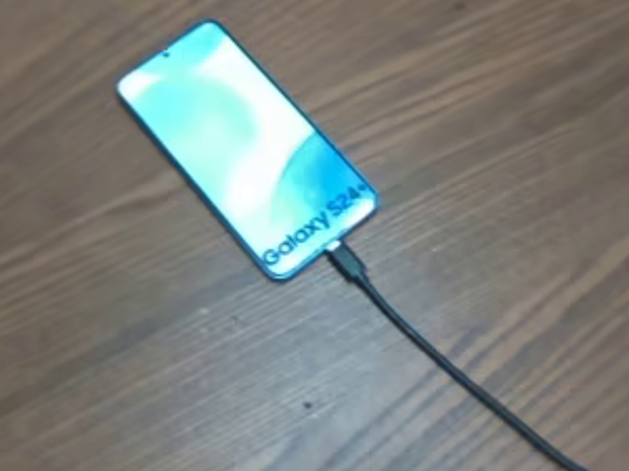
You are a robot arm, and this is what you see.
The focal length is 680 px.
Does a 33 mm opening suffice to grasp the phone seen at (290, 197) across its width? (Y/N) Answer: N
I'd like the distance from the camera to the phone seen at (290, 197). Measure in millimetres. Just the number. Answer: 374
